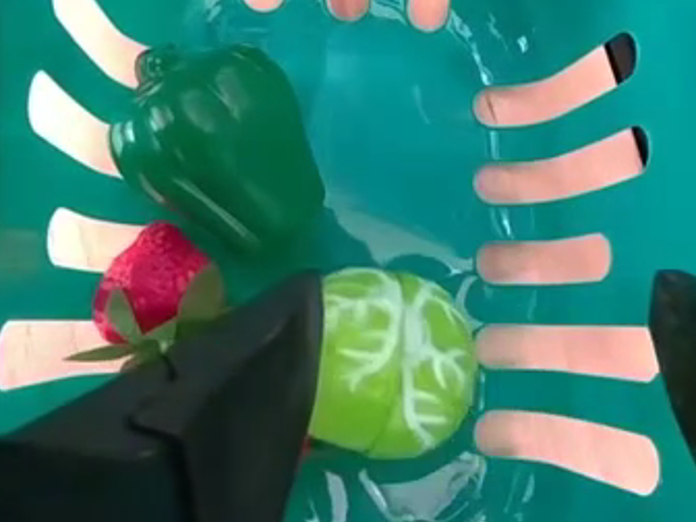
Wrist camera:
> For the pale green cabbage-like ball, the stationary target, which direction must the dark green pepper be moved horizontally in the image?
right
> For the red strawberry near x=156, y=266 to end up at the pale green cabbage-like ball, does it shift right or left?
right
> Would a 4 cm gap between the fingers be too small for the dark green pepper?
yep
